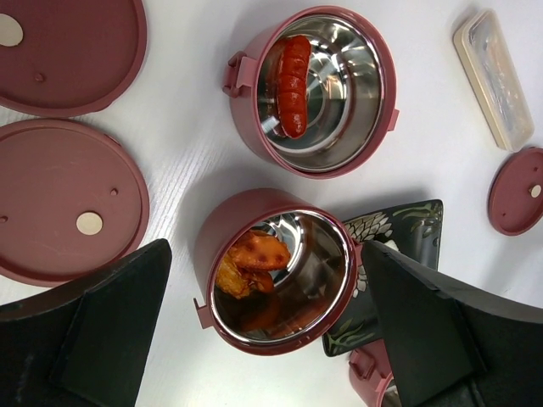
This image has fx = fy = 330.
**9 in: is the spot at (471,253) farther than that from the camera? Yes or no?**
Yes.

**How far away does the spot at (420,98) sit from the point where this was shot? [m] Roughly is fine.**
Roughly 0.41 m.

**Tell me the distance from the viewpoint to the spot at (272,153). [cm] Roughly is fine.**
About 29 cm from the camera.

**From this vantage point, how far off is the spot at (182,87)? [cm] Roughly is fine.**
Depth: 30 cm.

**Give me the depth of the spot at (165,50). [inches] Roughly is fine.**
Close to 11 in.

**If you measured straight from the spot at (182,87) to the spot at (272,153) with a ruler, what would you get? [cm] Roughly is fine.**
Approximately 10 cm.

